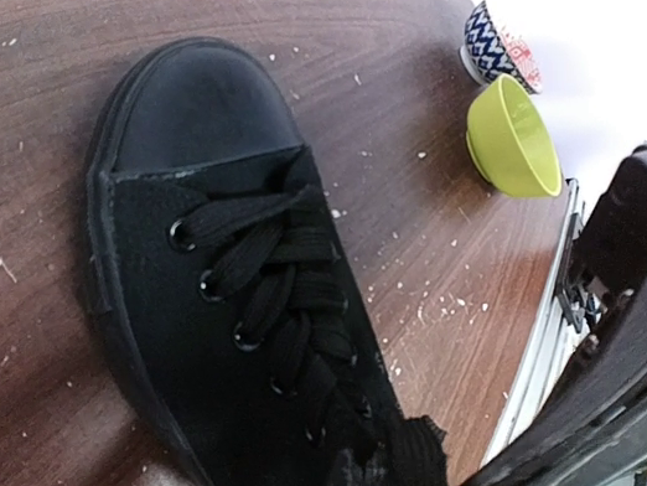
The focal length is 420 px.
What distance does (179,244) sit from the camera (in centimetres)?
10.9

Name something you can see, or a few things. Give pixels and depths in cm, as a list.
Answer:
- bowl (516, 140): 27.6 cm
- patterned cup (495, 47): 33.6 cm

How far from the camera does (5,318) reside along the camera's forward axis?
0.102 m

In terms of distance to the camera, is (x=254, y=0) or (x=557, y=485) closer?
(x=557, y=485)

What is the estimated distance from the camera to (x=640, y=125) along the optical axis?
501mm

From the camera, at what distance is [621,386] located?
60 mm

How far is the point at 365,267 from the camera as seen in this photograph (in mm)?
211

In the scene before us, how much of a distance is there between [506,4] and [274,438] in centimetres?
64.1

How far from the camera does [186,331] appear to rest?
4.20 inches

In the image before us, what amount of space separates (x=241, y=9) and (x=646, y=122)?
619 millimetres

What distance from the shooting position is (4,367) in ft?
0.319

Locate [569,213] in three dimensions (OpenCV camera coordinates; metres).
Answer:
(0.343, -0.043, 0.513)

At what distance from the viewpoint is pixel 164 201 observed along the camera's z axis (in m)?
0.109

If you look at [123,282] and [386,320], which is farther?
[386,320]

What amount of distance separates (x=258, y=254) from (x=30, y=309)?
0.249 feet

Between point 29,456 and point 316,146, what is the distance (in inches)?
7.24

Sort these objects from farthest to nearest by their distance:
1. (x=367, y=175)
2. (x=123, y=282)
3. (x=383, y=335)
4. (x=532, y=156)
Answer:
(x=532, y=156)
(x=367, y=175)
(x=383, y=335)
(x=123, y=282)

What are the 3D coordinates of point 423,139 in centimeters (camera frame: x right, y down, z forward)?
(7.0, -7.4, 28.6)
